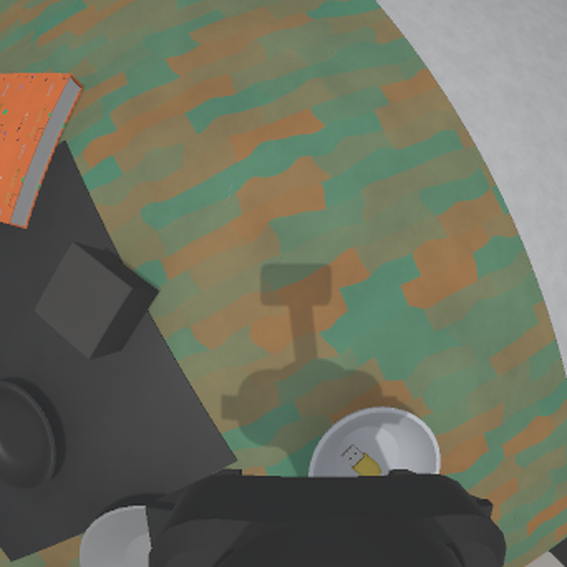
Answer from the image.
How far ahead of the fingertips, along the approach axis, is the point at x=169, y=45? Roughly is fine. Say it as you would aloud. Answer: one hundred fourteen millimetres
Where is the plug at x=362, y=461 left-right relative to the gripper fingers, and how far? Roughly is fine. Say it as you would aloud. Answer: right forty millimetres
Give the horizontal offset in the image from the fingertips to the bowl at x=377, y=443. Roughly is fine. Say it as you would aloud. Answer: right fifty-three millimetres
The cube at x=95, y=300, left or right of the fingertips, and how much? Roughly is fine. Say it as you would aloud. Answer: left one hundred twenty-nine millimetres
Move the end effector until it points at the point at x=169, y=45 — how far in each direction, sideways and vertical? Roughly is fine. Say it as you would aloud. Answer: left one hundred thirteen millimetres and up two hundred ninety-eight millimetres
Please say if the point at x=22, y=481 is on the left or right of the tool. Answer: left
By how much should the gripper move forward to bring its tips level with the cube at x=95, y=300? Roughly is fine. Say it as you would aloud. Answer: fifty-five millimetres
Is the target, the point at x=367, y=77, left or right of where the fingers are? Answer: right
